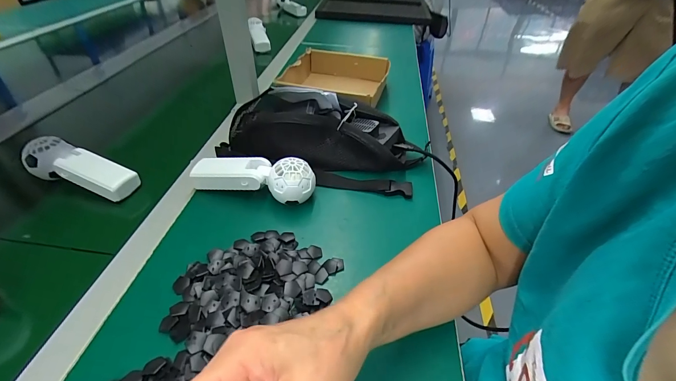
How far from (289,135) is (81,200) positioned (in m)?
0.33

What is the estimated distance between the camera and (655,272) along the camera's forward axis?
6.34 inches

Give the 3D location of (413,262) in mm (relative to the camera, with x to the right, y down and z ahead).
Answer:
(63, 60, 266)

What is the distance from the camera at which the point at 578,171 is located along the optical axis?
203 mm

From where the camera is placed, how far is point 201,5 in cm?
240.8

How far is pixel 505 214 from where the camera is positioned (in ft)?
0.91

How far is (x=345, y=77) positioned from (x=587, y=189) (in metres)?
0.66

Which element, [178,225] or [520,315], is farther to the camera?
[178,225]

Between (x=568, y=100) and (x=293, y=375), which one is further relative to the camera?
(x=568, y=100)

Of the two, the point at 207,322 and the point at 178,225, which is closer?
the point at 207,322

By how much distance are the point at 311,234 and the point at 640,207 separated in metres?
0.31

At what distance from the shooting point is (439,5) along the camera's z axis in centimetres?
202.8

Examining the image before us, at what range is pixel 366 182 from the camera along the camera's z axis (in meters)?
0.48

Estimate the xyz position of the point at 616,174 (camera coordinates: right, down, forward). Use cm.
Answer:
(16.5, -1.0, 18.8)

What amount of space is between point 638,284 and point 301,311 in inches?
10.24

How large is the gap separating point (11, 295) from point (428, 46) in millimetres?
2285

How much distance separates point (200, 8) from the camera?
7.944 feet

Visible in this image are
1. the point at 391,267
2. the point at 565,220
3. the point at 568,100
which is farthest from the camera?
the point at 568,100

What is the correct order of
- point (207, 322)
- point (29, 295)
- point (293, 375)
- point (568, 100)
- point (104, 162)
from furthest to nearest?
point (568, 100)
point (104, 162)
point (29, 295)
point (207, 322)
point (293, 375)

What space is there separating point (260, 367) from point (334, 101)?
1.314 ft

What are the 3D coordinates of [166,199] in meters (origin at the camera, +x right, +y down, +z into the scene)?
(-0.233, 0.012, 0.432)

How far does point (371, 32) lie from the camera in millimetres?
1097

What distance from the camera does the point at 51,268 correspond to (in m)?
0.39
